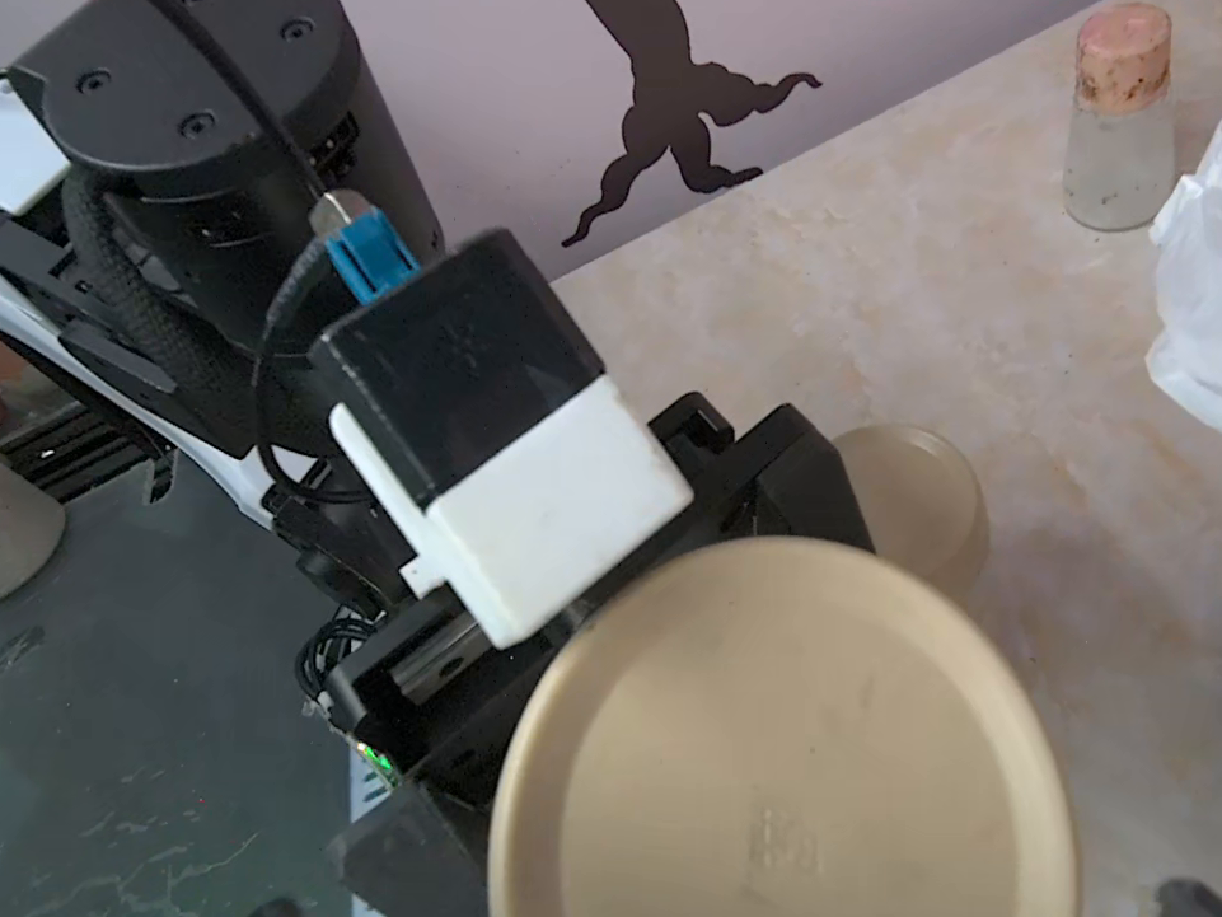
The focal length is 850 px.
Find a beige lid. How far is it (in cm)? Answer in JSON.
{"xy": [785, 852], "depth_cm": 11.6}
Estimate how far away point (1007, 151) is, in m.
0.629
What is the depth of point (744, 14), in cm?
67.2
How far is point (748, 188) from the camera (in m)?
0.698
